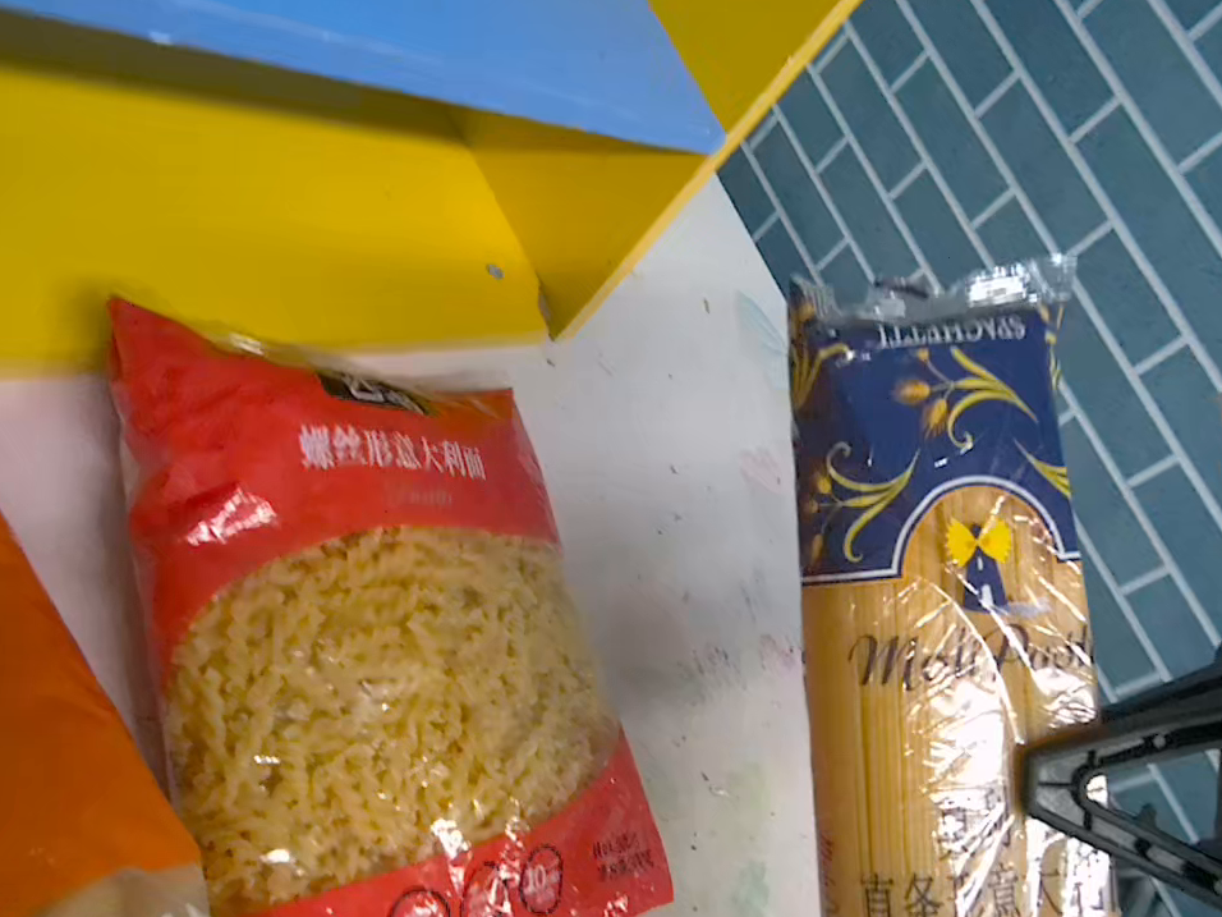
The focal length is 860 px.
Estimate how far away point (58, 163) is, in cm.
31.6
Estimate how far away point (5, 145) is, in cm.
30.7
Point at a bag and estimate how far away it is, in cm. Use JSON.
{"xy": [403, 771], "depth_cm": 27.4}
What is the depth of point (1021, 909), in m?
0.197
